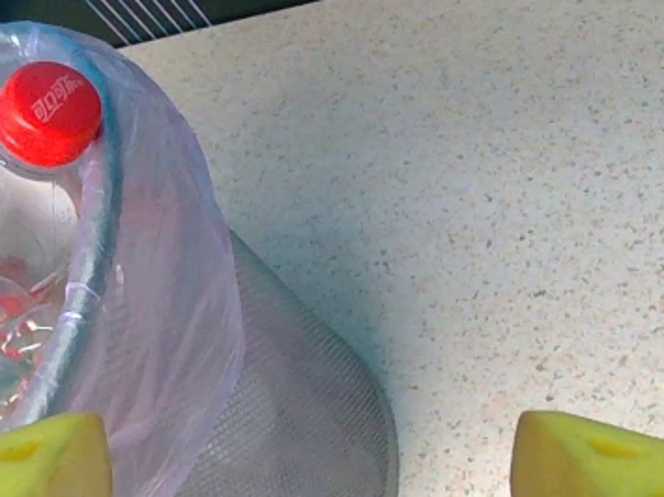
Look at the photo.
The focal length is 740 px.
(1) Which of these two is further from the camera: pixel (154, 30), pixel (389, 443)?
Solution: pixel (154, 30)
(2) Check whether the distance from the camera to pixel (268, 126) is below 100 cm. True or false?
Solution: True
(3) Is pixel (563, 172) at less than 80 cm from the camera? True or false?
Solution: True
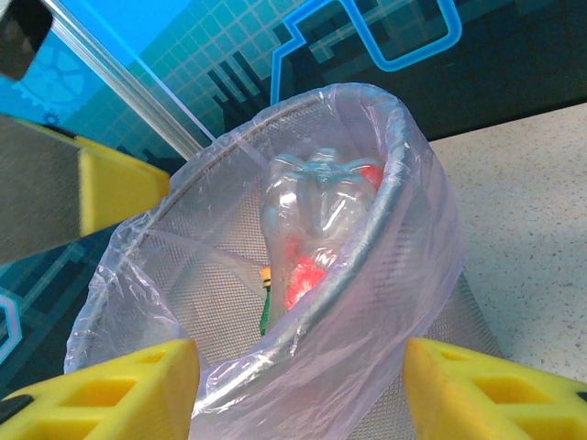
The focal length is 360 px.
(4) Which of these two is further from the camera: pixel (516, 379), pixel (493, 162)?
Solution: pixel (493, 162)
(5) Check whether the distance from the camera to pixel (256, 50) is below 100 cm. True or false?
Solution: True
(6) Is pixel (227, 156) at less than 20 cm from the camera? True or false?
Solution: False
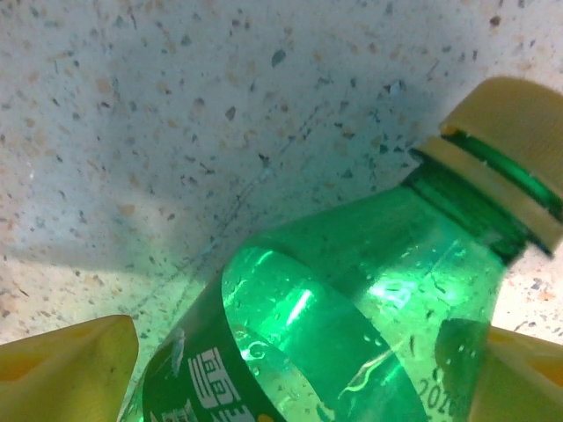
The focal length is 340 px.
(7) Check whether the distance from the camera to pixel (484, 258) is below 20 cm. True or false?
Solution: True
(8) Is pixel (141, 40) at less than 20 cm from the camera? True or false?
Solution: True
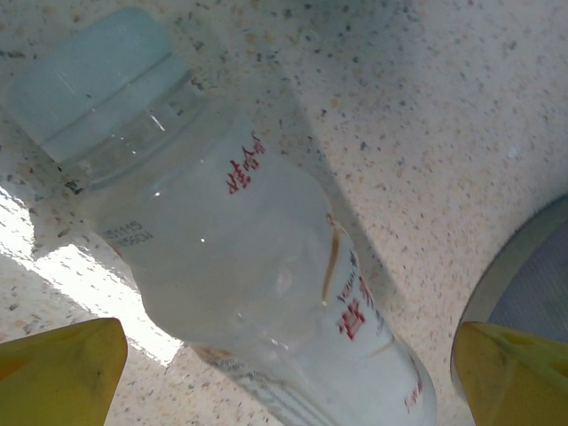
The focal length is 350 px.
(9) Check whether the distance from the camera to pixel (59, 227) is below 8 cm. True or false?
Solution: False
(10) Is pixel (498, 379) at less than 20 cm from the camera? True or false?
Solution: True
